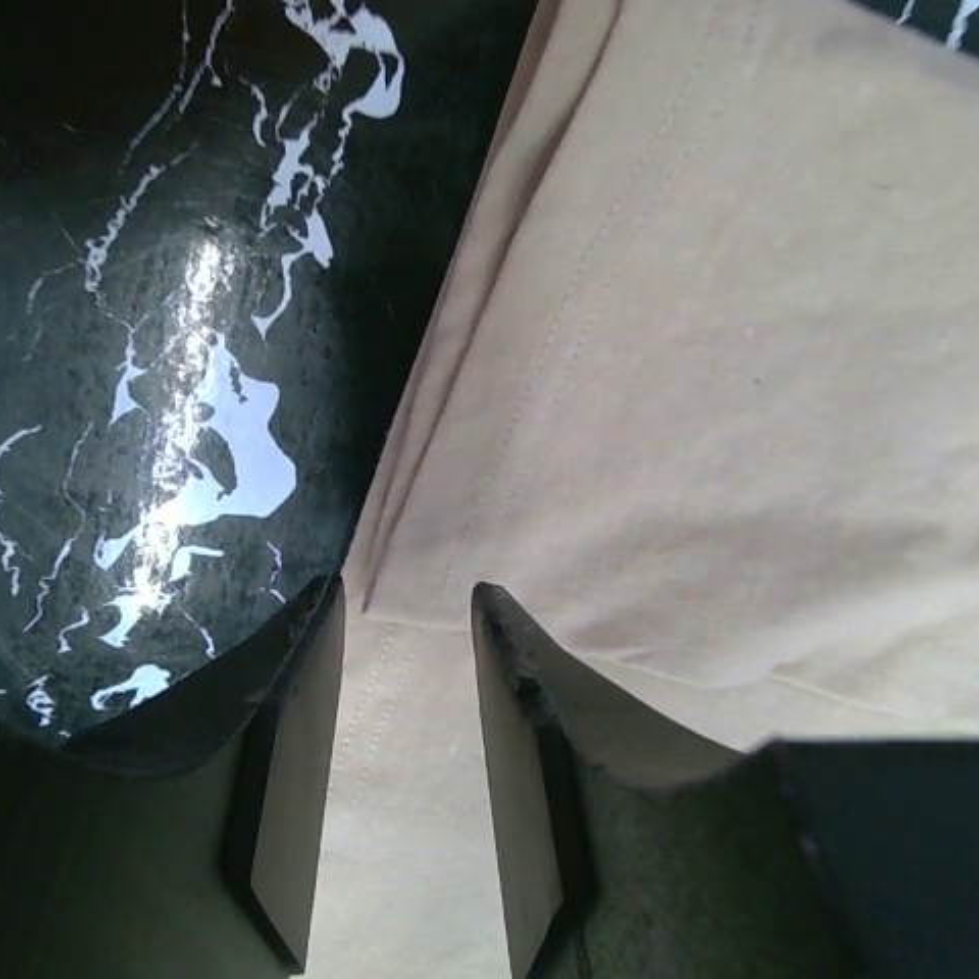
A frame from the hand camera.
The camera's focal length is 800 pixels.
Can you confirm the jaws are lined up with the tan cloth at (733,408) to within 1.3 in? no
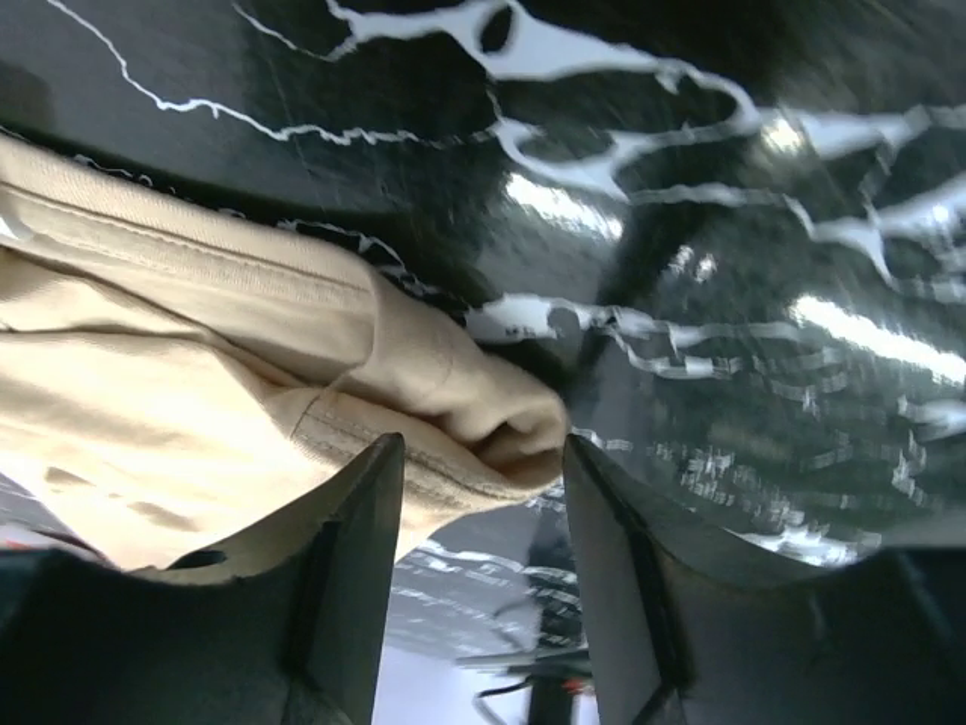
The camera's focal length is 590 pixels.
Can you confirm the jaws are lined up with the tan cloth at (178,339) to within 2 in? no
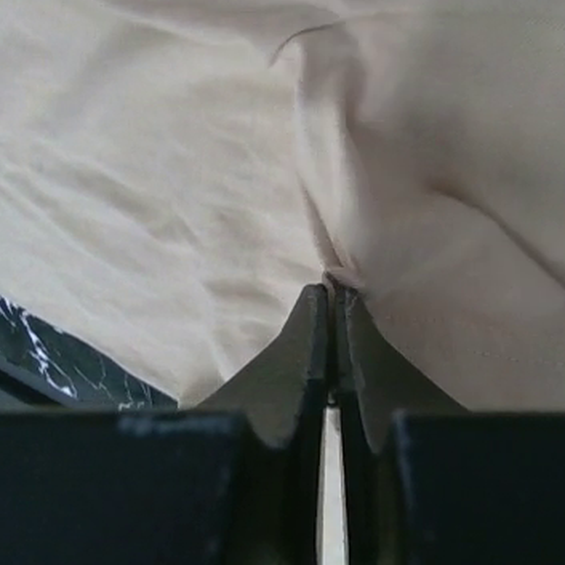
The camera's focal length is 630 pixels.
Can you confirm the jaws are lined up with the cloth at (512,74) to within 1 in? no
